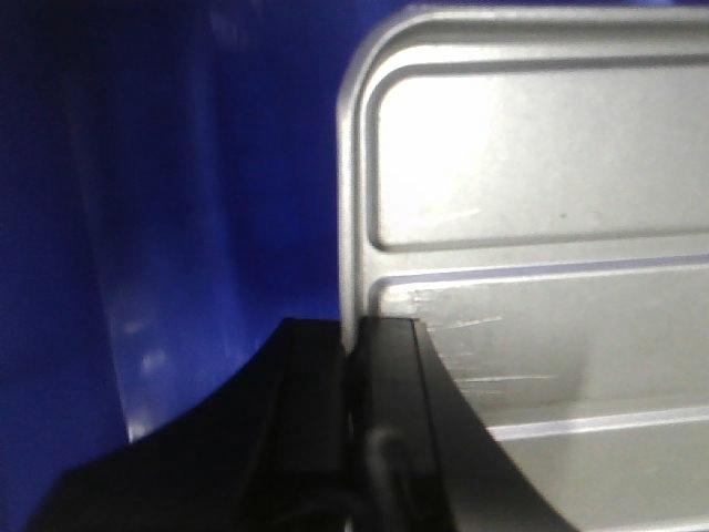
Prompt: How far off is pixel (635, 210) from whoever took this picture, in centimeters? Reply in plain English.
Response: The camera sees pixel (635, 210) at a depth of 12.5 centimeters.

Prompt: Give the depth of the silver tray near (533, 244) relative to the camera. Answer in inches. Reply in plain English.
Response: The camera sees the silver tray near (533, 244) at a depth of 4.9 inches.

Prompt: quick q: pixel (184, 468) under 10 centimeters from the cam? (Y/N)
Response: Y

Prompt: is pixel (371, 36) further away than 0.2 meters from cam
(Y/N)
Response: N

